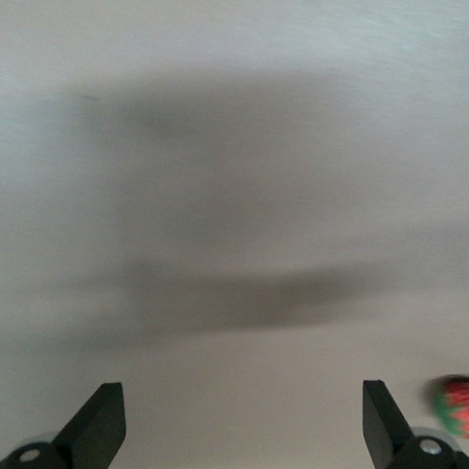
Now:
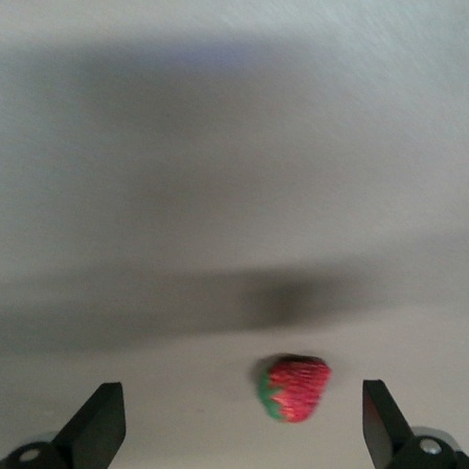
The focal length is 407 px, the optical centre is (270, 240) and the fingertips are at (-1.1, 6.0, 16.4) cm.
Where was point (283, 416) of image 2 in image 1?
[463, 432]
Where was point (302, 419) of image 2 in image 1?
out of view
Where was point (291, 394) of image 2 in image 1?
out of view
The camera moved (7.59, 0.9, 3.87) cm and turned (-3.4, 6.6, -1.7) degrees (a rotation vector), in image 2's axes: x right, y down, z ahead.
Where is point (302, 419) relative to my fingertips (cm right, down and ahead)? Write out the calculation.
Same point in image 1: out of view, so can't triangulate
Depth ≈ 20.8 cm
Right of the camera = (x − centre x) × depth / focal length = (302 − 270) × 20.8 / 407 = 1.6 cm
Down from the camera = (y − centre y) × depth / focal length = (419 − 240) × 20.8 / 407 = 9.1 cm
Offset = (right, down, depth) − fingertips = (1.6, 9.1, 20.8) − (-1.1, 6.0, 16.4) = (2.7, 3.1, 4.4) cm
Is that point where the fingertips would close? no
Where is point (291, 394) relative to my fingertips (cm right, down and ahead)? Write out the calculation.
Same point in image 1: out of view, so can't triangulate
Depth ≈ 20.3 cm
Right of the camera = (x − centre x) × depth / focal length = (291 − 270) × 20.3 / 407 = 1.0 cm
Down from the camera = (y − centre y) × depth / focal length = (394 − 240) × 20.3 / 407 = 7.7 cm
Offset = (right, down, depth) − fingertips = (1.0, 7.7, 20.3) − (-1.1, 6.0, 16.4) = (2.1, 1.7, 3.9) cm
Is that point where the fingertips would close? no
